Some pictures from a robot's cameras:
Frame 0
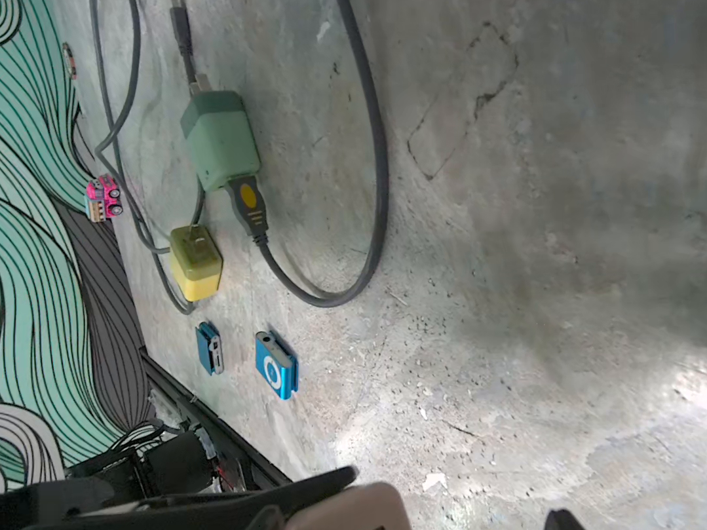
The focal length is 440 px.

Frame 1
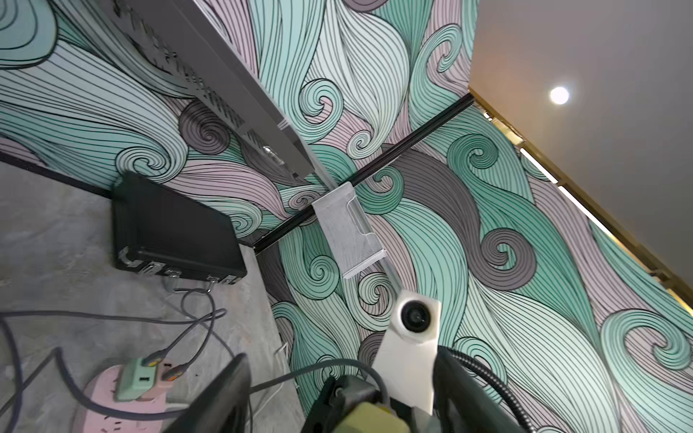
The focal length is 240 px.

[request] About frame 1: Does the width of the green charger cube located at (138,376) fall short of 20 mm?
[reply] No.
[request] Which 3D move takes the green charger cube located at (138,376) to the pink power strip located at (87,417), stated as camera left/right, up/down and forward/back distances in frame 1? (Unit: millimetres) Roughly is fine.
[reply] Left by 42 mm; down by 32 mm; back by 27 mm.
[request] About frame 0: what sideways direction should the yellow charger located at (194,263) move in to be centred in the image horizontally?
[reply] Right.
